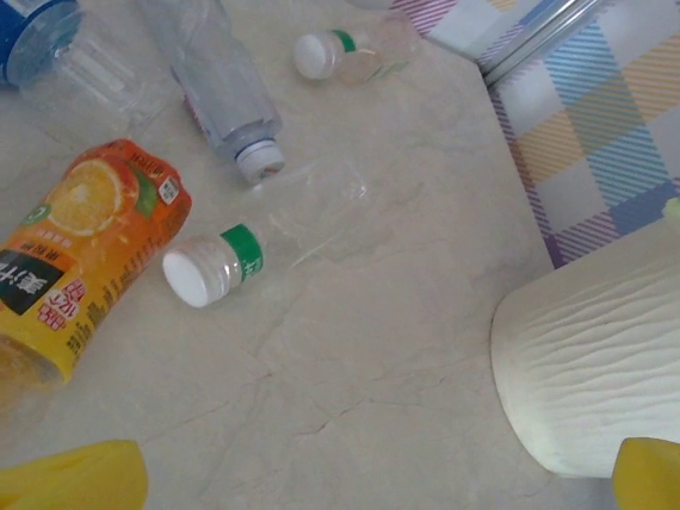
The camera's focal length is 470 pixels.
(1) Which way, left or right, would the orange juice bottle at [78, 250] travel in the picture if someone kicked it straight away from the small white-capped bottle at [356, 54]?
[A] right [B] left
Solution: [B]
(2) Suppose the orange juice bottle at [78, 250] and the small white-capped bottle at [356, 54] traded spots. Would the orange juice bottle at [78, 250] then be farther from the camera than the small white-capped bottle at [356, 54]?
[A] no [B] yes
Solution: [B]
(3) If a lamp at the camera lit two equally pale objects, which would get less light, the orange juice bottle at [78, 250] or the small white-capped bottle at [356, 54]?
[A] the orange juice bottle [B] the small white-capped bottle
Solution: [B]
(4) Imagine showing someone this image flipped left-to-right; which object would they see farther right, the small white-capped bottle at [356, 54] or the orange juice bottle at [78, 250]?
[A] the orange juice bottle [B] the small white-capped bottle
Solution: [A]
